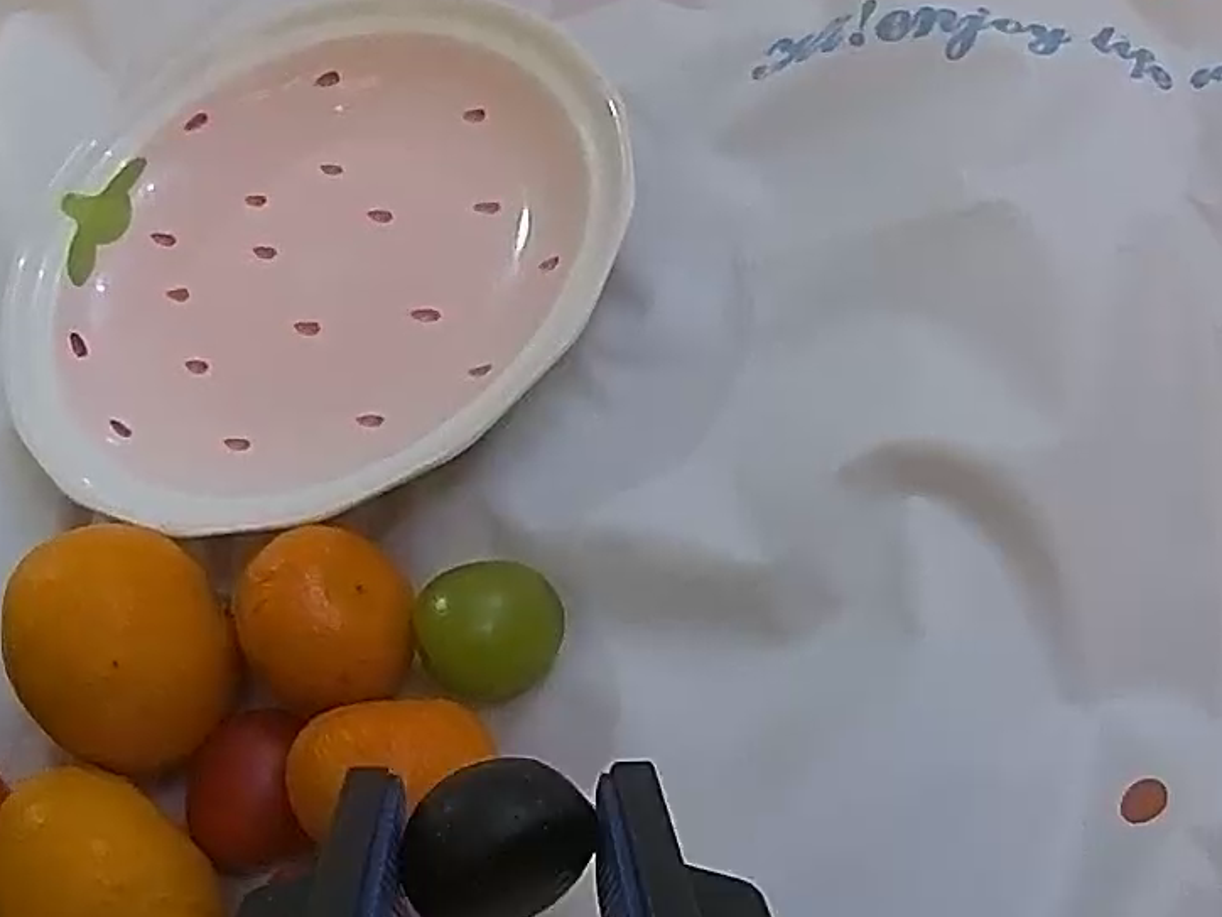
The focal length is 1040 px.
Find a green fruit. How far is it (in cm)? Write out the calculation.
Location: (480, 618)
Endpoints: (416, 632), (562, 632)
Span in pixels = 562 - 416 = 146 px
Actual span ~ 3.2 cm
Distance = focal length * actual span / span in pixels = 1040 * 3.2 / 146 = 22.8 cm
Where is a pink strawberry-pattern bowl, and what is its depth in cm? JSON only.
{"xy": [274, 298], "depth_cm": 30.8}
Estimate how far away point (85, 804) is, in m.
0.208
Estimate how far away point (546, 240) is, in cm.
28.2
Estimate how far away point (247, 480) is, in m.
0.275
